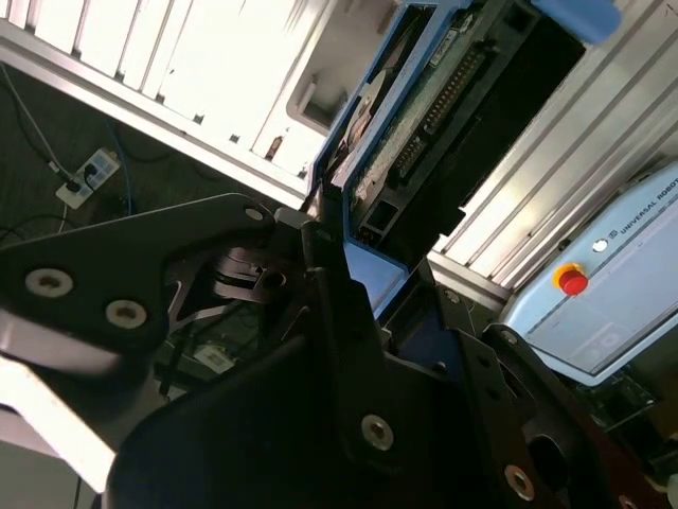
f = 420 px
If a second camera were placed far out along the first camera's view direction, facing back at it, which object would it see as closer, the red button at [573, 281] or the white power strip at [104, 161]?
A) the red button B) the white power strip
B
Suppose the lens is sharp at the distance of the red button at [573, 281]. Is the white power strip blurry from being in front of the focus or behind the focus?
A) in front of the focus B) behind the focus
B
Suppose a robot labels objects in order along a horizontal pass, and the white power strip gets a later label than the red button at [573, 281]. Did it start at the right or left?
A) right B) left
A
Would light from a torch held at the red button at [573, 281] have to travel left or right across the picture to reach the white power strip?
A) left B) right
A
